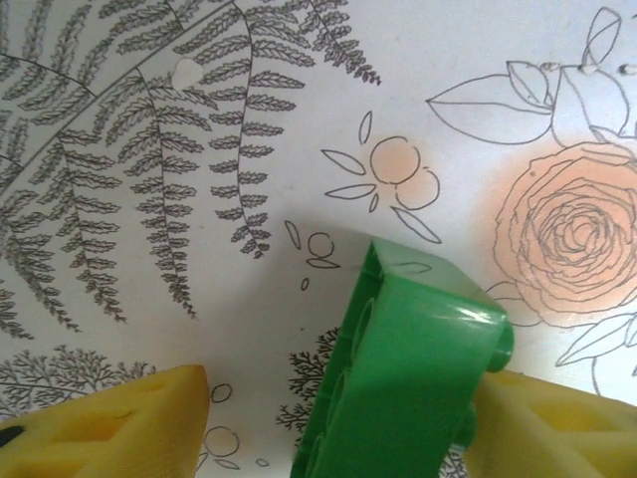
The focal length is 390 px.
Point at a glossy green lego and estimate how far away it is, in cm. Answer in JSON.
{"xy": [423, 333], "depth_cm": 5.8}
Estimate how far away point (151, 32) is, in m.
0.081
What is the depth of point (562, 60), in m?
0.077
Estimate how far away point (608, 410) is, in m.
0.066
